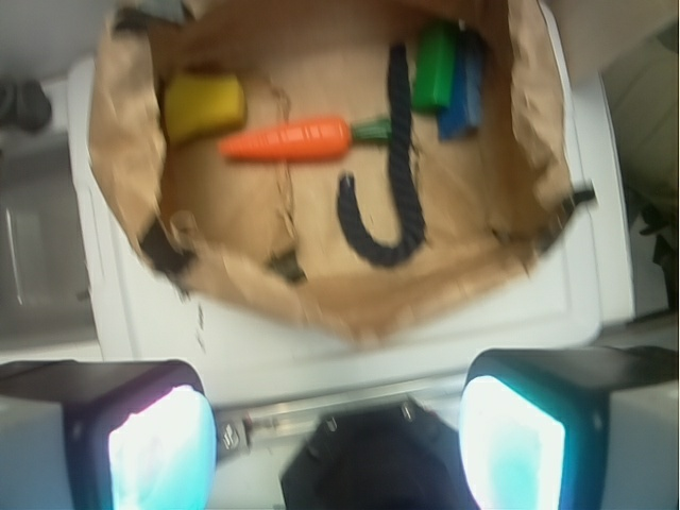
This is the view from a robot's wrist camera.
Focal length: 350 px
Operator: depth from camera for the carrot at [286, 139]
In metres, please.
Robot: 0.248 m
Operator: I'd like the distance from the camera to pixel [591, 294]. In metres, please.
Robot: 0.277 m
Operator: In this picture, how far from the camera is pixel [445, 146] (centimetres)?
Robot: 27.3 cm
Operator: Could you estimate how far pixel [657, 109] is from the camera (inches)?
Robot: 14.5 in
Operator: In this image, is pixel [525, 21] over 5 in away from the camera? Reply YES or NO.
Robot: YES
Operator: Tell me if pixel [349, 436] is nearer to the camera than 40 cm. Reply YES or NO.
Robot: YES
